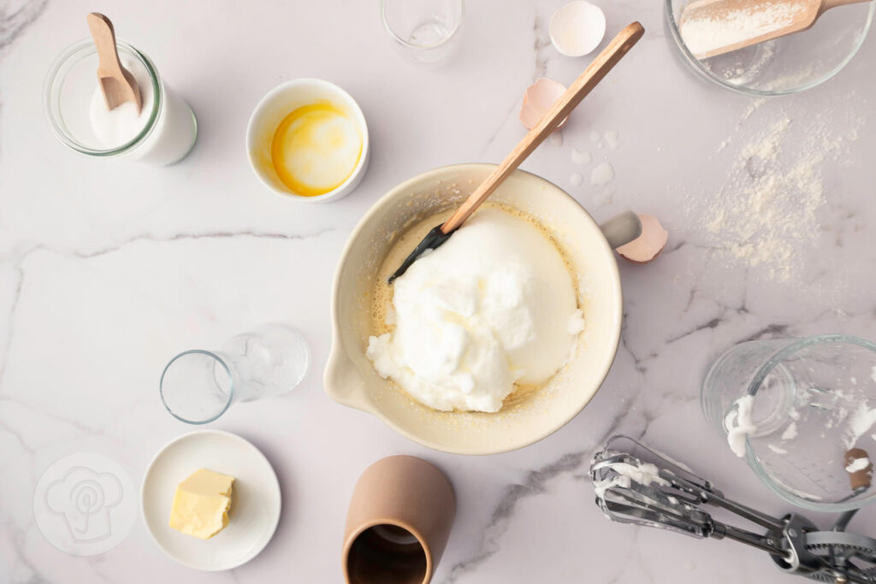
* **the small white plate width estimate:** 114 mm
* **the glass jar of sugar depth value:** 622 mm
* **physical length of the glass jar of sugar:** 124 mm
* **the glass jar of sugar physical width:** 85 mm
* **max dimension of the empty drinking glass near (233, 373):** 124 mm
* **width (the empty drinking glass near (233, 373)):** 47 mm
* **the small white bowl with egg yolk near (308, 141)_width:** 98 mm
